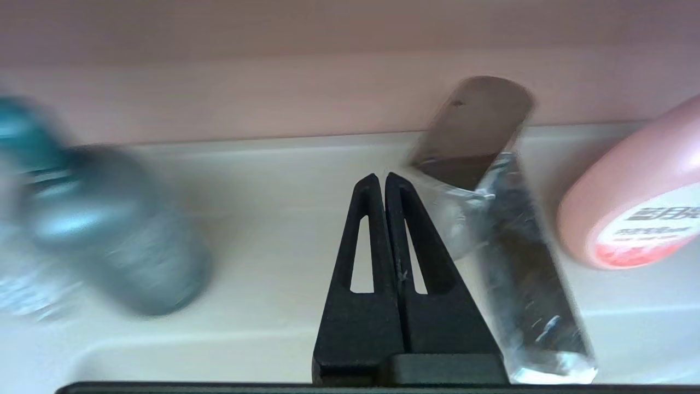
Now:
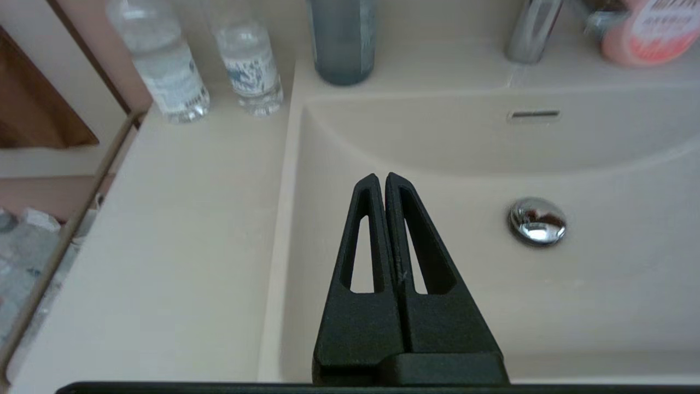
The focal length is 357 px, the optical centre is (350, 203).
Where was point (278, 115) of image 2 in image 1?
hidden
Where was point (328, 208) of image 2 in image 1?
out of view
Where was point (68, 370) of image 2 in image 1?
out of view
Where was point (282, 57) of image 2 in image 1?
hidden
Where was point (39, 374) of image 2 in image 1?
out of view
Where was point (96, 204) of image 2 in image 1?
out of view
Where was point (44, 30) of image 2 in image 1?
out of view
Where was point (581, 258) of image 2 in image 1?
out of view
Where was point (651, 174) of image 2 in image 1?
out of view
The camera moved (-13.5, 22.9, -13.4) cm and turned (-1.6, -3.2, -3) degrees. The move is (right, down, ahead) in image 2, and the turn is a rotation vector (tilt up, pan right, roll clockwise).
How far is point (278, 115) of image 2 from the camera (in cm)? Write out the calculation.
Same point in image 1: hidden, so can't triangulate
Depth ~ 50.0 cm
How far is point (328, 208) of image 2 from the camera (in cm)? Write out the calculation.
Same point in image 1: out of view, so can't triangulate
Depth ~ 41.4 cm
